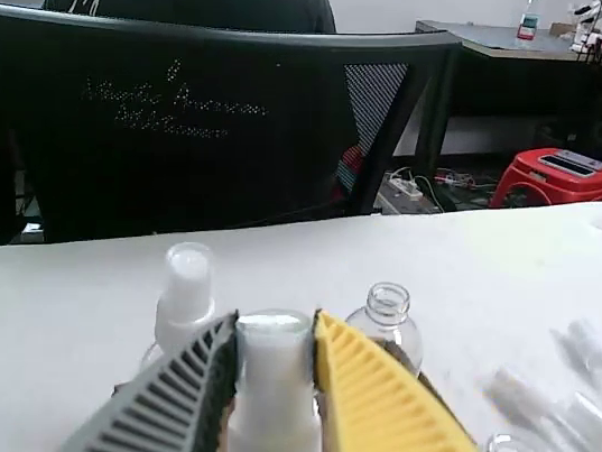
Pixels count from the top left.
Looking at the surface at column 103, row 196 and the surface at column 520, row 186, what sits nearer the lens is the surface at column 103, row 196.
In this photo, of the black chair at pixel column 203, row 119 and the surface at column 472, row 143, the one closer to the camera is the black chair at pixel column 203, row 119.
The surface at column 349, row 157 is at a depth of 694mm.
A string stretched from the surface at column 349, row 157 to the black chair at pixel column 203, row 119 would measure 220mm.
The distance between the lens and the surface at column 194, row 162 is 614mm.
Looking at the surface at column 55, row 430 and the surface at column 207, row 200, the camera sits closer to the surface at column 55, row 430.
